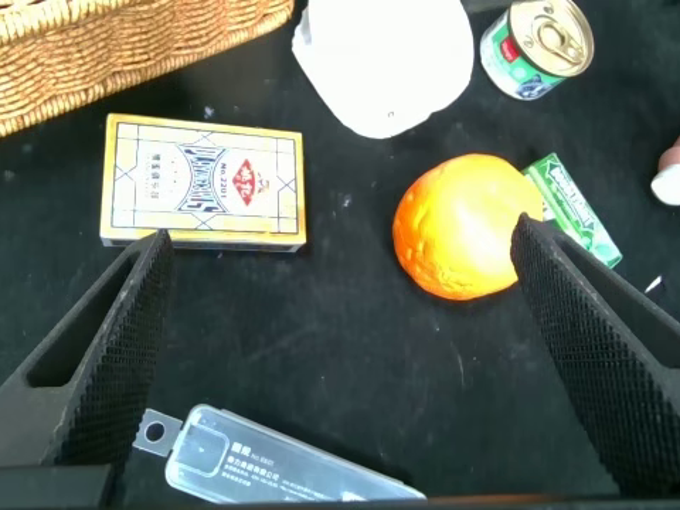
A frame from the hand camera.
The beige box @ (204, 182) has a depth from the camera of 22 cm.
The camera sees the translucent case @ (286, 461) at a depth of 20 cm.
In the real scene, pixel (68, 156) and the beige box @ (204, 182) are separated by 7 cm, point to point.
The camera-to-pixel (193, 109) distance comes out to 24 cm.
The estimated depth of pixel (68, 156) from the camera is 21 cm.
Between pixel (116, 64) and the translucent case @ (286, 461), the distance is 20 cm.
